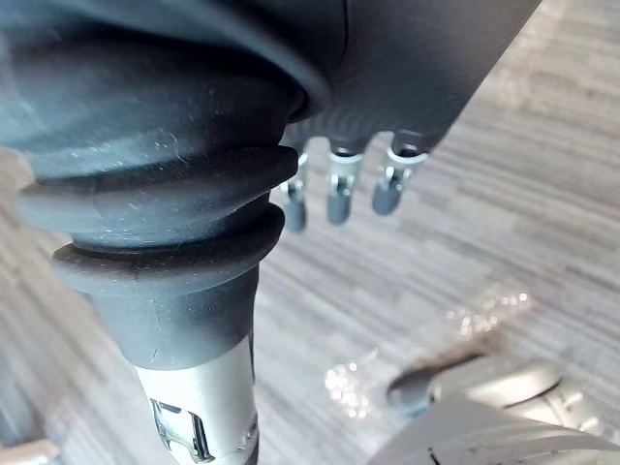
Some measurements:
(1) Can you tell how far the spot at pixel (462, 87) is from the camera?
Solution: about 83 mm
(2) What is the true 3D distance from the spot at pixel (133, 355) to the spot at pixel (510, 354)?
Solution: about 604 mm
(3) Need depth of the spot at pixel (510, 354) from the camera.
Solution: about 499 mm
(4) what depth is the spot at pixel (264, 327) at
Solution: about 650 mm
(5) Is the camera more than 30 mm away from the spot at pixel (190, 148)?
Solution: yep
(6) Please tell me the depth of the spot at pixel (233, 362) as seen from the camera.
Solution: about 84 mm
